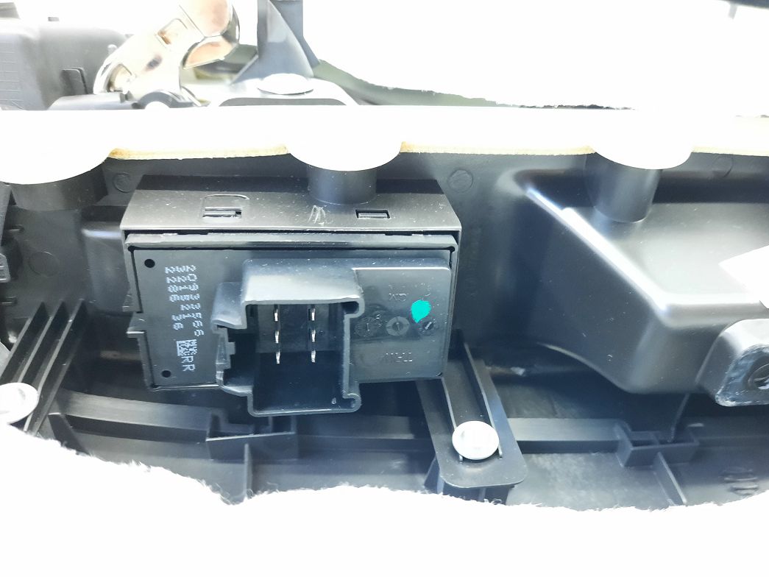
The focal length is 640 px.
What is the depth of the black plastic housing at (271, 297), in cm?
14.6
